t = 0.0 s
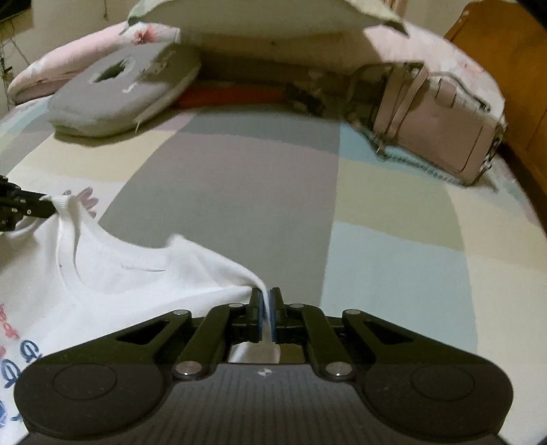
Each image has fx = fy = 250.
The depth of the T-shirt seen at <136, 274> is 7.5 inches.
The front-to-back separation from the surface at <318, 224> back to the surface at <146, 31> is 6.7 inches.
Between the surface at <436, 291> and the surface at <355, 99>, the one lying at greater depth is the surface at <355, 99>.
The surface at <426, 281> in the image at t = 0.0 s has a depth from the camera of 8.2 inches.
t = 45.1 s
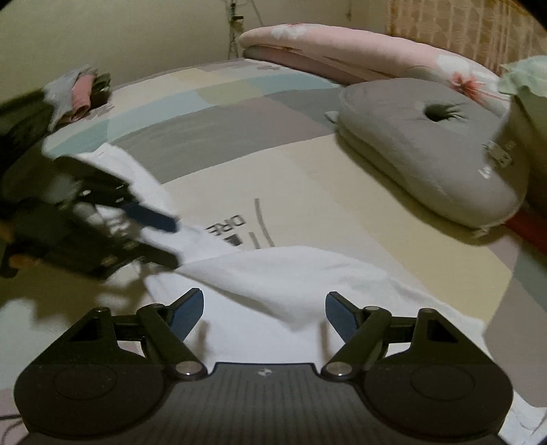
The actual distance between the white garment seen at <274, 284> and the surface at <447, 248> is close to 7.6 inches.
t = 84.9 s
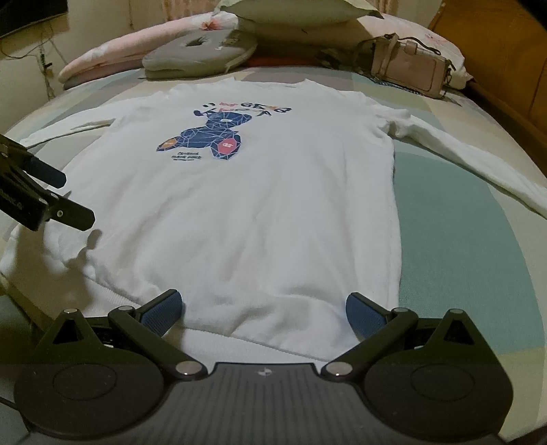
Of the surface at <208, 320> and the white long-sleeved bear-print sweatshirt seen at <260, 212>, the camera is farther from the white long-sleeved bear-print sweatshirt seen at <260, 212>.
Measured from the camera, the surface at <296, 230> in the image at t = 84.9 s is 7.1 inches away.
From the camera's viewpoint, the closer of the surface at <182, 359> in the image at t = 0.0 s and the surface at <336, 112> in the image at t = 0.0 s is the surface at <182, 359> in the image at t = 0.0 s.
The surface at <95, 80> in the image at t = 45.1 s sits 24.4 inches from the camera.
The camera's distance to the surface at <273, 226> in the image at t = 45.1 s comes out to 9.7 inches.
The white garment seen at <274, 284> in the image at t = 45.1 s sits 7.9 inches from the camera.
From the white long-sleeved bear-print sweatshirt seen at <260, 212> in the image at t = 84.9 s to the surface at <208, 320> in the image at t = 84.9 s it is 3.6 inches.
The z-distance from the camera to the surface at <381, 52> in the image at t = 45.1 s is 17.3 inches.
